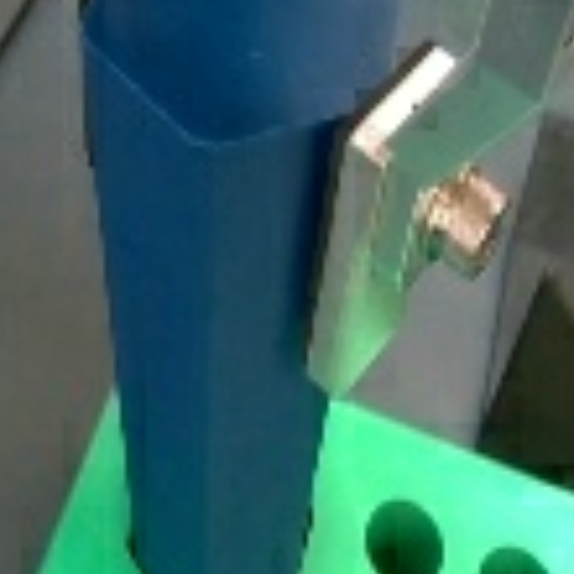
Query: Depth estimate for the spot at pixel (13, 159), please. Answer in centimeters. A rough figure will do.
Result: approximately 36 cm
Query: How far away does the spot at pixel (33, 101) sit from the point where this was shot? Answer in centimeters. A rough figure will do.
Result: approximately 38 cm
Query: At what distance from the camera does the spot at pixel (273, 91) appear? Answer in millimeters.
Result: approximately 117 mm
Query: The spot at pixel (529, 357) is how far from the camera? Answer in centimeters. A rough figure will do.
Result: approximately 27 cm
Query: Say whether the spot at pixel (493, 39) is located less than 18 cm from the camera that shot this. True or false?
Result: true
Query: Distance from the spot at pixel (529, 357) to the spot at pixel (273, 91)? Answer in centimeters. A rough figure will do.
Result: approximately 18 cm
